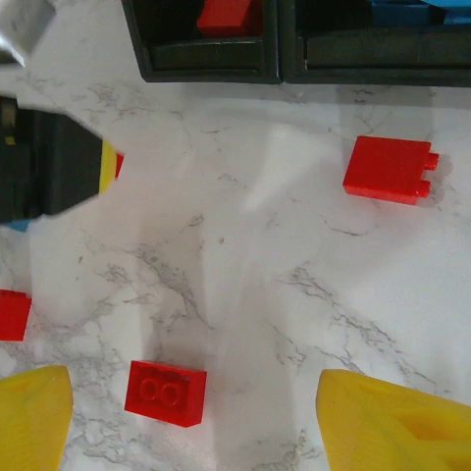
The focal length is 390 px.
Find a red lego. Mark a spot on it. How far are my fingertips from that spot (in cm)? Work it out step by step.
Where the fingertips would meet: pixel (194, 387), depth ≈ 9.3 cm
Red lego: pixel (165, 392), depth ≈ 24.0 cm
Ahead = object depth - fingertip depth = 24.0 - 9.3 = 14.7 cm
Right of the fingertips ≈ -1.7 cm
Down from the fingertips ≈ 6.0 cm
Distance = √(ahead² + right² + down²) = √(14.7² + (-1.7)² + 6.0²) = 16.0 cm
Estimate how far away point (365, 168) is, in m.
0.218
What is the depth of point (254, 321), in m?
0.244
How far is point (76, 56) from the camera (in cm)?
41.4
